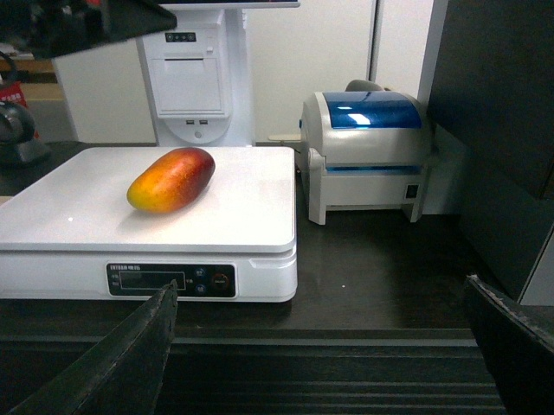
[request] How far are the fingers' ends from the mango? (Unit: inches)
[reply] 12.0 in
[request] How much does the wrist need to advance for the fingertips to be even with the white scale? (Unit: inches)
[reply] 8.2 in
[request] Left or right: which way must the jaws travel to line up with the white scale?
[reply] Left
